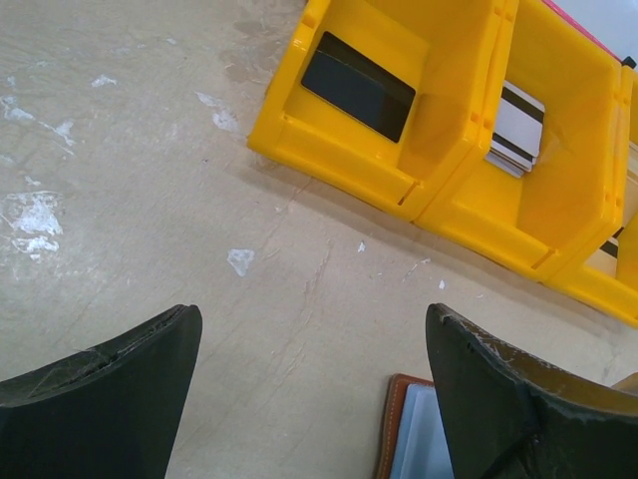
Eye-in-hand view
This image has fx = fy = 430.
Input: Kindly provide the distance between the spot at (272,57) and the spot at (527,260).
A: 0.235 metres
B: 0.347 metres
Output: A: 0.235 metres
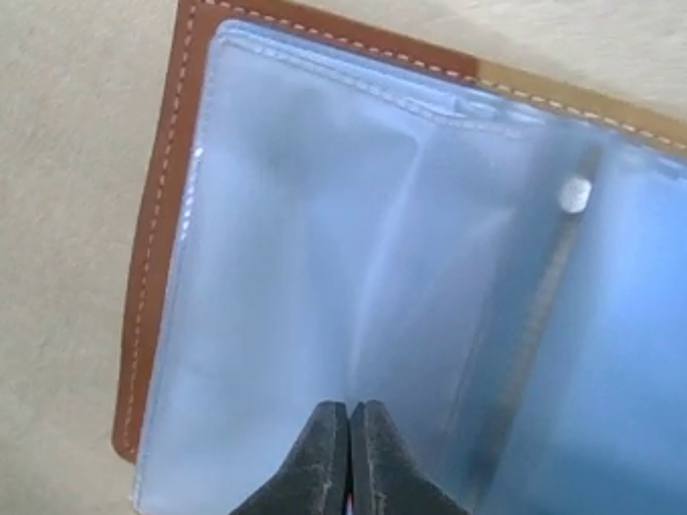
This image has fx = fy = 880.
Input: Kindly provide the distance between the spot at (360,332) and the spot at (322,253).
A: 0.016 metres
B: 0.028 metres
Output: A: 0.016 metres
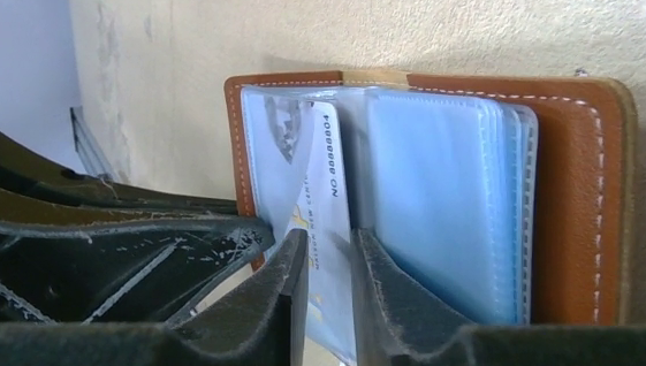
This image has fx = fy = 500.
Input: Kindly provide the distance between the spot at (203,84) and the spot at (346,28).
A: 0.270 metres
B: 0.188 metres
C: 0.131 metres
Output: C: 0.131 metres
